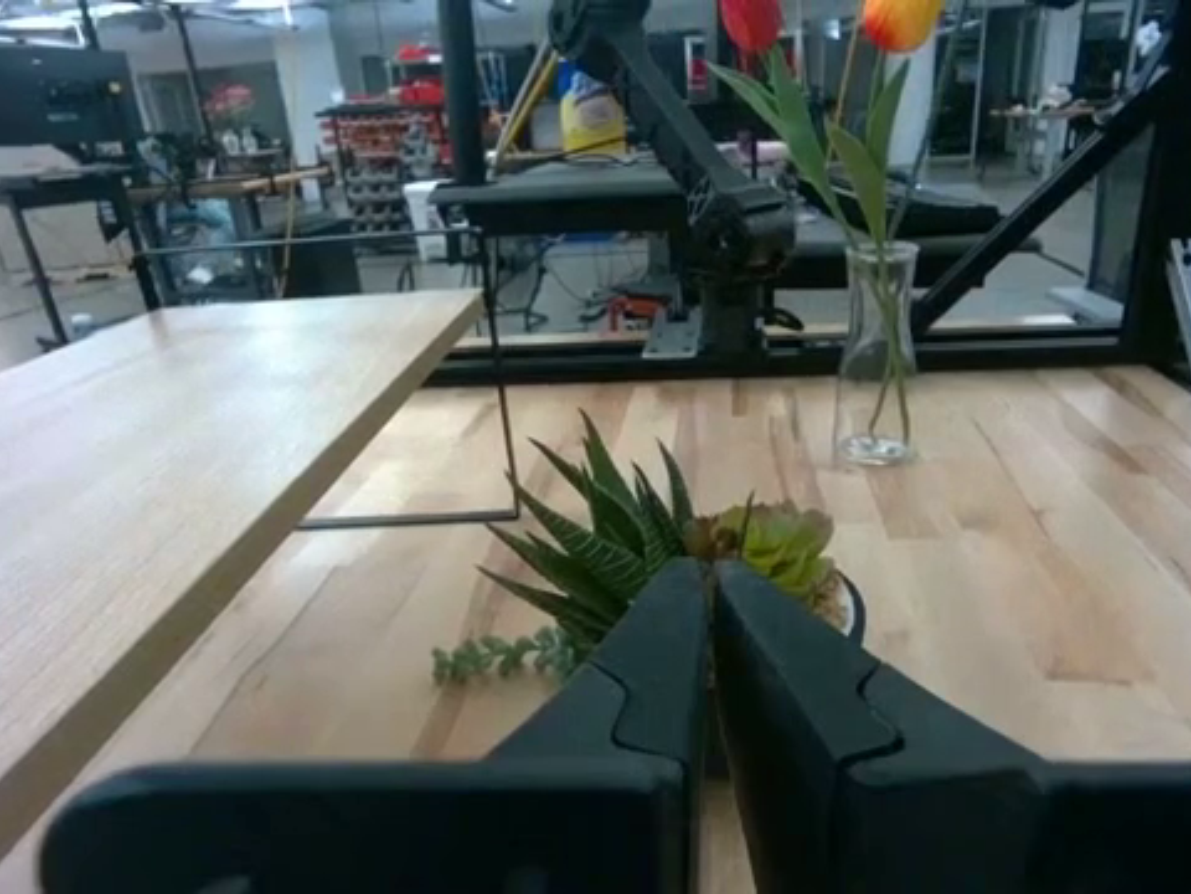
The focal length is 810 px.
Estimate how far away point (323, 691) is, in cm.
39.9
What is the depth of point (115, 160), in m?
3.329
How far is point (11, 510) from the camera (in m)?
0.225
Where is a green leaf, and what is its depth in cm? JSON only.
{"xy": [867, 175], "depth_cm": 50.0}
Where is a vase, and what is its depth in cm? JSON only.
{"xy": [872, 435], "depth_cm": 58.3}
